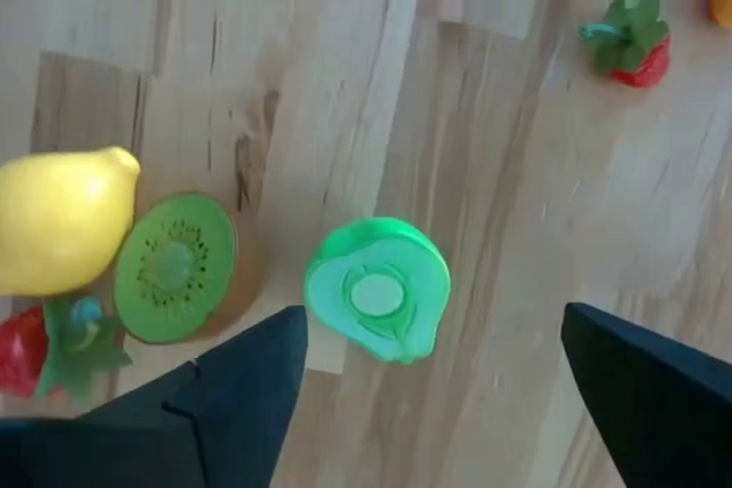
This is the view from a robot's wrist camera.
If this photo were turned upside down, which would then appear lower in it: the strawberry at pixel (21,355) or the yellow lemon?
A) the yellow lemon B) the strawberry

A

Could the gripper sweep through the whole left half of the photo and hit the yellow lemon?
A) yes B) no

A

